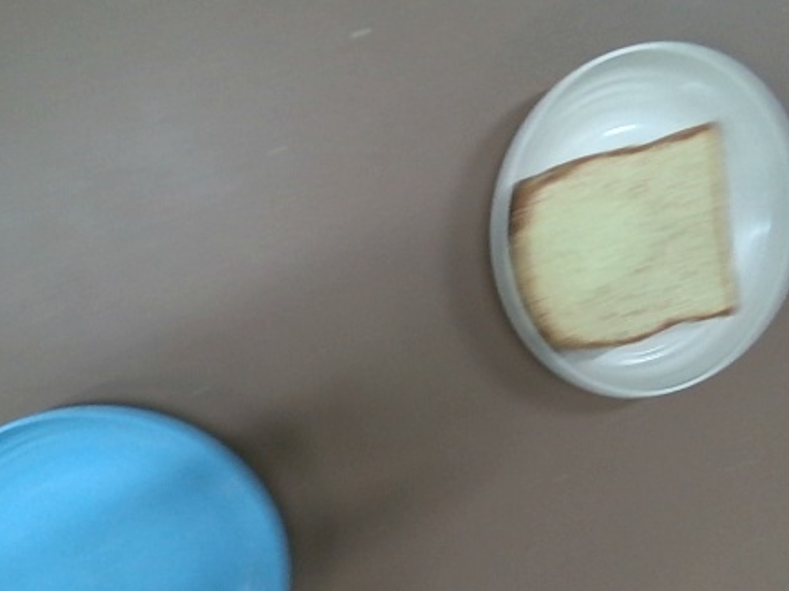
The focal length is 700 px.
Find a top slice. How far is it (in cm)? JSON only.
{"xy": [619, 235], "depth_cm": 40.2}
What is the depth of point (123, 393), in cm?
37.7
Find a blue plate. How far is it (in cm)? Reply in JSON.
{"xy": [84, 521], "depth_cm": 37.8}
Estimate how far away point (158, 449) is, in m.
0.375
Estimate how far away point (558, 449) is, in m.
0.441
